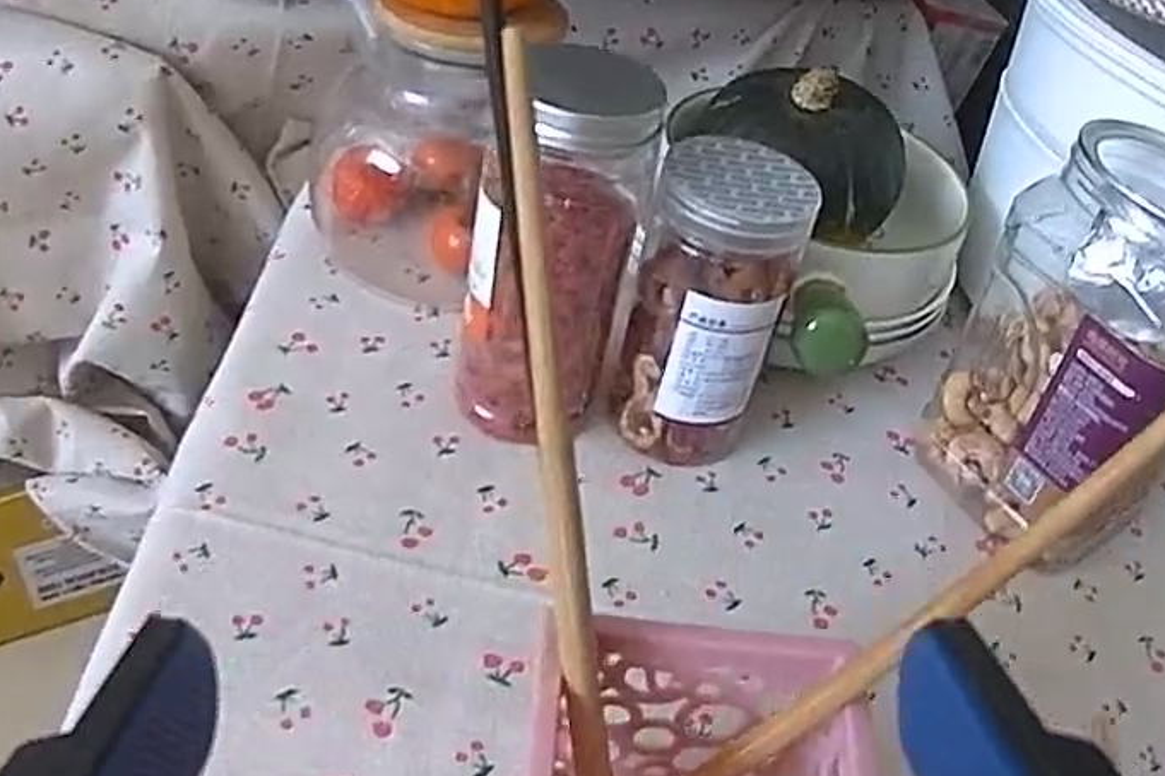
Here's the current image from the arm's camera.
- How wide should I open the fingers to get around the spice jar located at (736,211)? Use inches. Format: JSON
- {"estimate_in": 2.1}
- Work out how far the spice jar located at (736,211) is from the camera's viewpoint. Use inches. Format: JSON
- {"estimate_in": 13.8}
